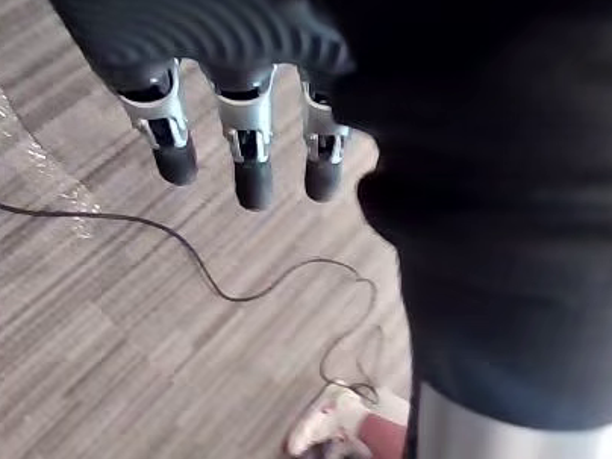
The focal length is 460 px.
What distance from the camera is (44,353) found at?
741mm

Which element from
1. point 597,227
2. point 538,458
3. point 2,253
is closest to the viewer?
point 597,227

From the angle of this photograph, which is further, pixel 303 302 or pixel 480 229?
pixel 303 302

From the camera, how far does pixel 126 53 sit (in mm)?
94

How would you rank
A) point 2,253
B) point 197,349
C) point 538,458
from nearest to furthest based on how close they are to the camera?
point 538,458
point 2,253
point 197,349

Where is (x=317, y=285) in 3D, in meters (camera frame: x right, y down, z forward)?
(0.034, 0.152, 1.199)

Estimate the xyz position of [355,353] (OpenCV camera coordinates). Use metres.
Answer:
(0.168, 0.415, 1.487)

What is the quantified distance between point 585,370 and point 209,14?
0.082 m

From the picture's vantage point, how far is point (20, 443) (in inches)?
29.78

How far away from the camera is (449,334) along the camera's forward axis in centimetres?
7.4

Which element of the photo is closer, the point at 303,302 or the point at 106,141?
the point at 106,141

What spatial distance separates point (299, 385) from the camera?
1.318 meters

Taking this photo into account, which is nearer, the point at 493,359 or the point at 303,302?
the point at 493,359

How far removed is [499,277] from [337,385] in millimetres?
1472

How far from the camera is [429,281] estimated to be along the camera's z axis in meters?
0.072

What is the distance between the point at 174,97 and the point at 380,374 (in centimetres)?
168.6

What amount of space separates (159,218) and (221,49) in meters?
0.754

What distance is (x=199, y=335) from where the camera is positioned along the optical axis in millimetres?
969

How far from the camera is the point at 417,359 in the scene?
85 mm

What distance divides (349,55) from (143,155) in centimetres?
72.7

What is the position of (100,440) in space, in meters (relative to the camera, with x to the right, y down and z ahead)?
(-0.400, 0.415, 0.879)

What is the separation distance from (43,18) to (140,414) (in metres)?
0.730

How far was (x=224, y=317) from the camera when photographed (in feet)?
3.282
